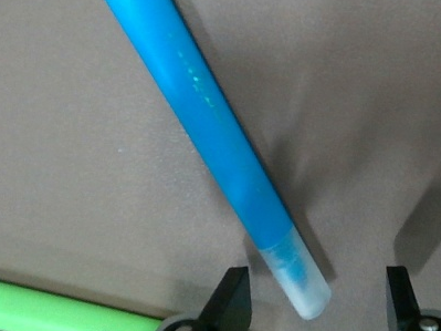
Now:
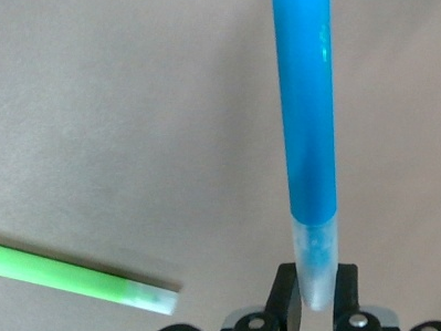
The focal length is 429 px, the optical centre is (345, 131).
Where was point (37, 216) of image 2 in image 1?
[34, 236]
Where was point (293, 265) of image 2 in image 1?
on the gripper
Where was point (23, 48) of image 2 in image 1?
out of view
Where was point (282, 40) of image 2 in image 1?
moved
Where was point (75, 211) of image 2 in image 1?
[84, 225]
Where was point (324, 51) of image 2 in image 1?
moved
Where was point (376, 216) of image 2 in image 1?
out of view
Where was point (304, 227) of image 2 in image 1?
moved
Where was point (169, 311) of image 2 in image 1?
out of view
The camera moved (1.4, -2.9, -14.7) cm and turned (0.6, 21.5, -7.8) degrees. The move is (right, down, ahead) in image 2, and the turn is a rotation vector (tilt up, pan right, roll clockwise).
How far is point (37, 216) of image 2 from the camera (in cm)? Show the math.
In image 1: (34, 236)
Lens distortion: too large to triangulate
Depth by eye ≈ 24.9 cm
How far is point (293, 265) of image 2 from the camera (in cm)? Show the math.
In image 1: it moves with the camera, so can't triangulate
Depth by eye ≈ 15.9 cm
